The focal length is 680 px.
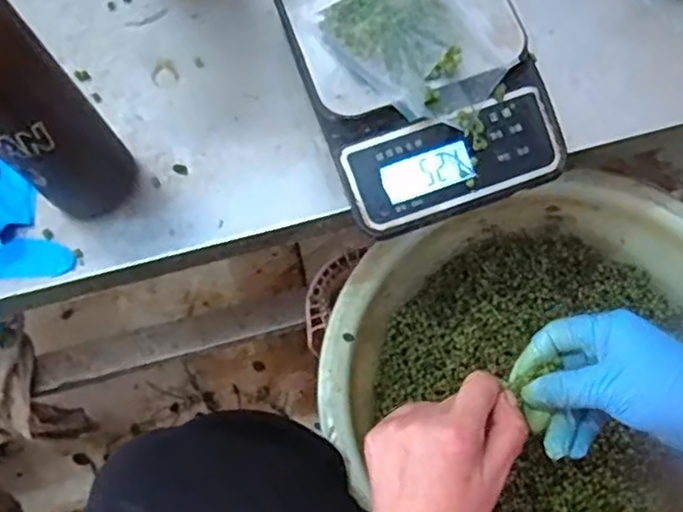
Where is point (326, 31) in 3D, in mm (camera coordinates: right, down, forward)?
(-7, -147, 475)

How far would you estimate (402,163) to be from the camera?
18.28 inches

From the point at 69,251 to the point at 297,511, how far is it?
23.9 centimetres

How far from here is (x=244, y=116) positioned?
52.8cm

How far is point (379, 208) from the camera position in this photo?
460 mm

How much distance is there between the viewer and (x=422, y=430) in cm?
36.9

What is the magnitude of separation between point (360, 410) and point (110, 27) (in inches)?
14.21

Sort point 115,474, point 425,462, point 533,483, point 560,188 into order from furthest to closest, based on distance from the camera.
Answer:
1. point 560,188
2. point 533,483
3. point 115,474
4. point 425,462

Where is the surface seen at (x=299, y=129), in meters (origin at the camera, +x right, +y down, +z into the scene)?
(-0.027, -0.089, 0.513)

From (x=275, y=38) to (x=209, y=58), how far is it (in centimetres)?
5.2

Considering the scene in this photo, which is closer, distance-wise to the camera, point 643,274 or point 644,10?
point 644,10

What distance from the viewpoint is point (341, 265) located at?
600 mm

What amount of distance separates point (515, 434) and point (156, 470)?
0.687 feet

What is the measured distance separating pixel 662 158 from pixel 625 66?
0.496 metres

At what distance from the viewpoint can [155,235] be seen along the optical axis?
50.2 cm

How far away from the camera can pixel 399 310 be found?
0.643 metres

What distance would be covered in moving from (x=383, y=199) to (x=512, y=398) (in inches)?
6.30

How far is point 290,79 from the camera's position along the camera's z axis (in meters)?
0.531

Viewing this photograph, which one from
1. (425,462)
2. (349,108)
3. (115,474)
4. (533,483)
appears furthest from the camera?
(533,483)

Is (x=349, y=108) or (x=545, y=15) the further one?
(x=545, y=15)

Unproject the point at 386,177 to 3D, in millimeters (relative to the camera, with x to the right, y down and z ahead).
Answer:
(32, -51, 463)

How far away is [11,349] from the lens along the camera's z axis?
0.718m

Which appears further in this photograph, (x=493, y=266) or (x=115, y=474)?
(x=493, y=266)
